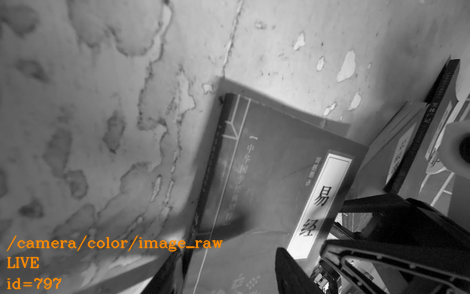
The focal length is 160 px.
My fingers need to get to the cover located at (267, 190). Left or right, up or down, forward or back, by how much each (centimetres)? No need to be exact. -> 2 right; 3 up; 1 forward
